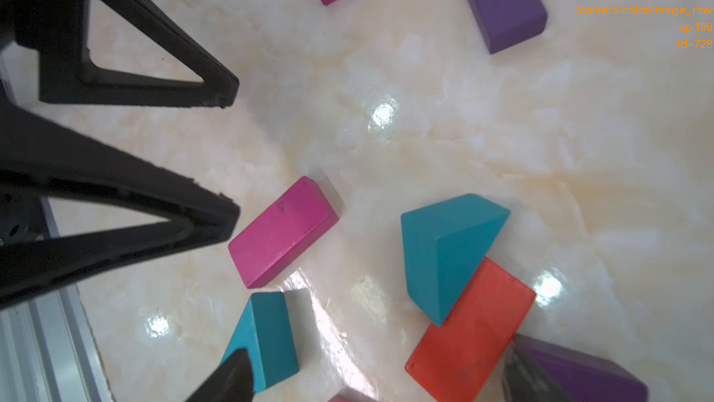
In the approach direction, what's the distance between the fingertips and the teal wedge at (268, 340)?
1.8 inches
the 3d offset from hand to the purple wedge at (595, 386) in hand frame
2.9 inches to the right / 0.8 inches down / 0.4 inches forward
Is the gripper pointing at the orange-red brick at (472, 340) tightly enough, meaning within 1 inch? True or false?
False
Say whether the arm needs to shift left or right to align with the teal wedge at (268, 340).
Left
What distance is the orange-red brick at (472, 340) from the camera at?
5.5 inches
